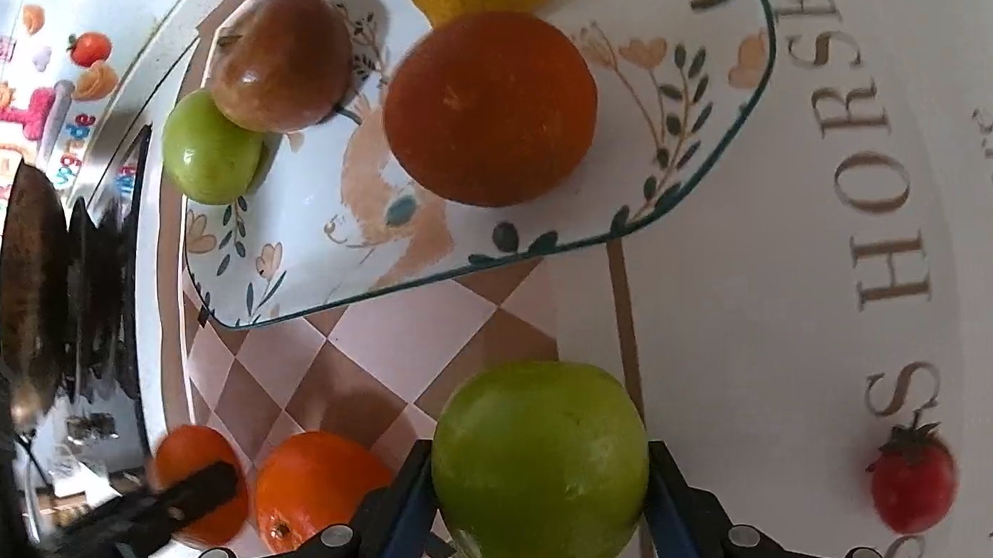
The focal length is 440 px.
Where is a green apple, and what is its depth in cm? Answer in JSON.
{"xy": [539, 456], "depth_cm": 8.8}
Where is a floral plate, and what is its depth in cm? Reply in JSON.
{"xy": [666, 9], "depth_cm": 11.1}
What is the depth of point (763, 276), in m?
0.12
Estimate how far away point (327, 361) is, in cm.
17.8
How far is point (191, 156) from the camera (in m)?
0.14
